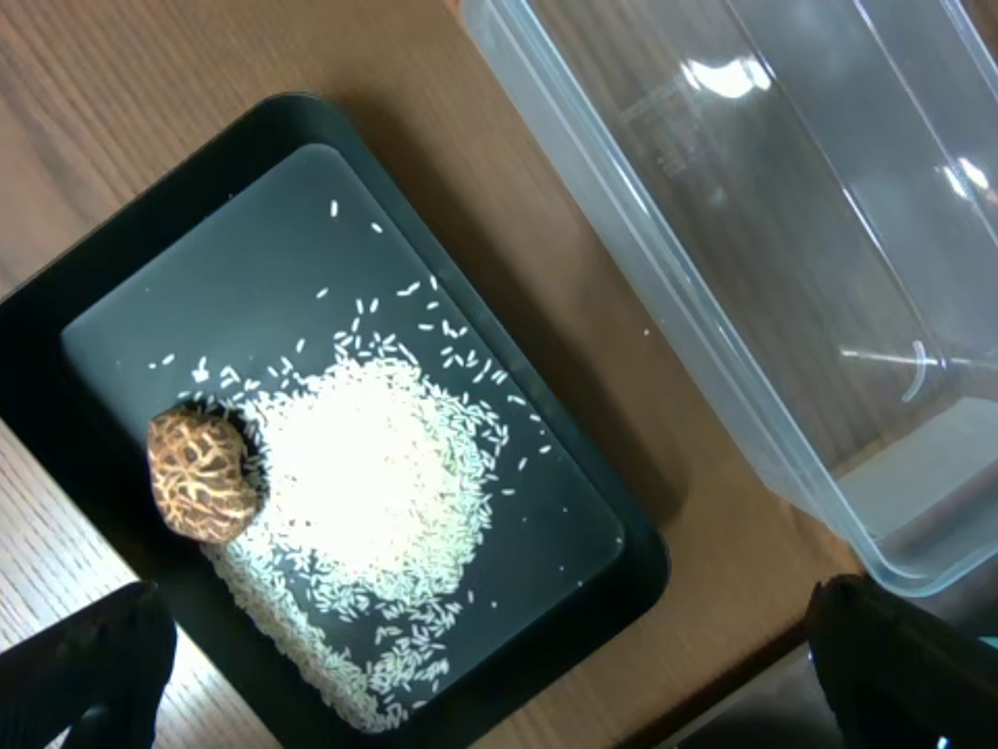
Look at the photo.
[request] How distant is the black tray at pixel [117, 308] from the gripper fingertips?
1. 28.5 centimeters
2. 58.6 centimeters
[reply] 1
